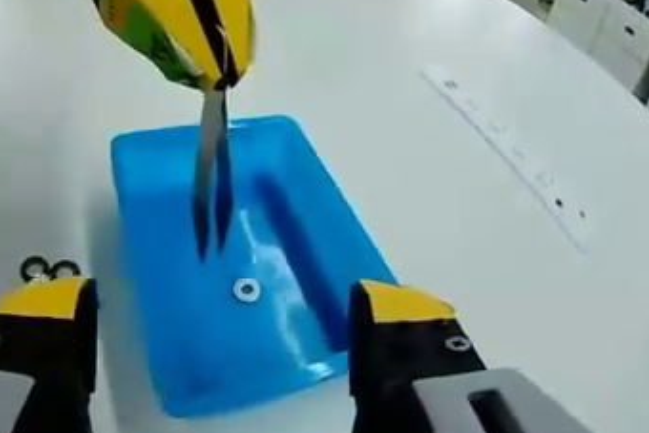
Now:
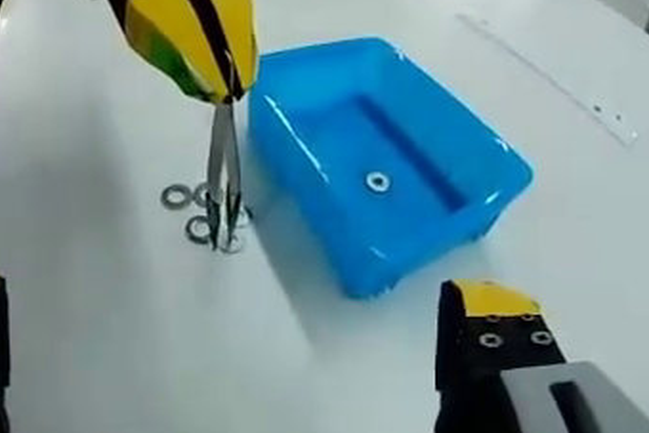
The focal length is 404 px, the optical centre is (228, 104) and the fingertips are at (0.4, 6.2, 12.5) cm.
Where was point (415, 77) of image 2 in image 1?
[315, 169]
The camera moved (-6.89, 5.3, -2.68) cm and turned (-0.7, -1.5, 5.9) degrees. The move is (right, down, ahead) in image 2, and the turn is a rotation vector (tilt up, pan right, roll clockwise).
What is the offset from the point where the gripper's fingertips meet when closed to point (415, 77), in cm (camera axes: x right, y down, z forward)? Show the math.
Same point in image 1: (315, 169)
Lens distortion: too large to triangulate
Depth by eye ≈ 26.6 cm
Right of the camera ≈ 13.3 cm
Down from the camera ≈ -1.9 cm
Offset = (right, down, depth) - fingertips = (13.3, -1.9, 26.6) - (0.4, 6.2, 12.5) = (12.9, -8.1, 14.1) cm
Between the fingers? no
